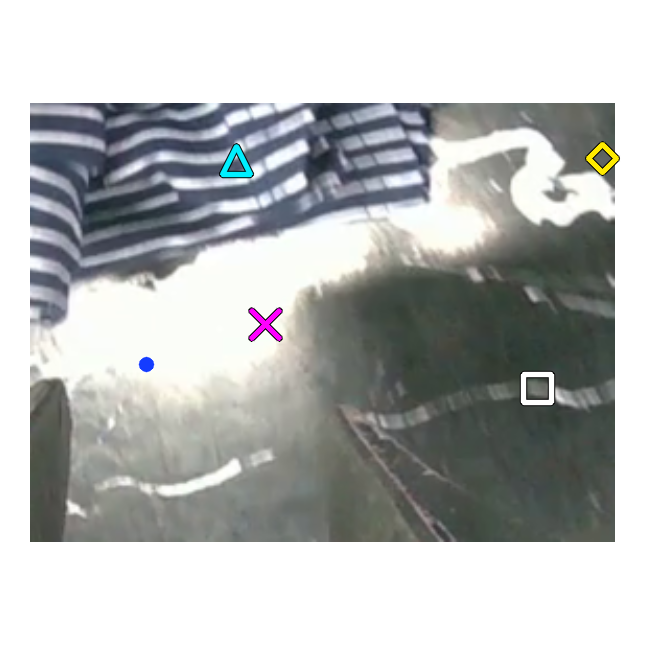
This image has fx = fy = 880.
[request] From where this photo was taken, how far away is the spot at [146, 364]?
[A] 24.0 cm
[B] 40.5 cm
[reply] A
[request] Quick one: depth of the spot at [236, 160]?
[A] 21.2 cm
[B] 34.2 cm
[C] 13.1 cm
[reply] A
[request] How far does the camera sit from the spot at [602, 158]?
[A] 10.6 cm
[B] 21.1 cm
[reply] B
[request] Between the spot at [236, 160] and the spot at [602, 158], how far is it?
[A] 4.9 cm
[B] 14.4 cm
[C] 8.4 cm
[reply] C
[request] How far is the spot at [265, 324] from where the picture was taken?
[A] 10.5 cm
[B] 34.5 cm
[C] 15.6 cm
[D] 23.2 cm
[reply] D
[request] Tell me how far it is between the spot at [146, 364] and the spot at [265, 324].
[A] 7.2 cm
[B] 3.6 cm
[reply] B
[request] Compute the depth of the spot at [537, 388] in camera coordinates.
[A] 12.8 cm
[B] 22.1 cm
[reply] B
